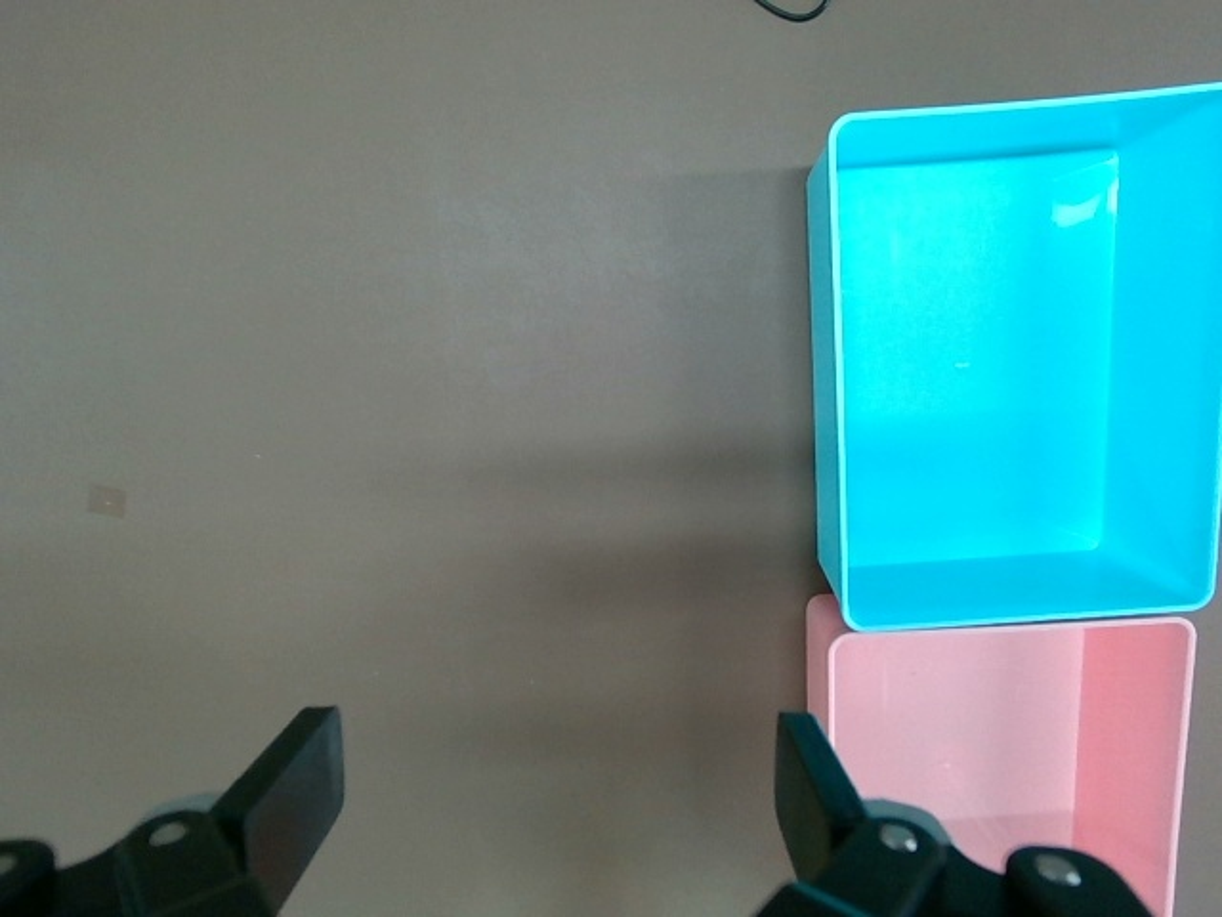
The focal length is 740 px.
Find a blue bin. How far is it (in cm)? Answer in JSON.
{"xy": [1016, 256], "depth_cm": 53.4}
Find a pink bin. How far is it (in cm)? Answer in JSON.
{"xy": [1033, 734], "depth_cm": 59.6}
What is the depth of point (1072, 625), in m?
0.482
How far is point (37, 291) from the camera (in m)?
0.551
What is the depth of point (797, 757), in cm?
13.0
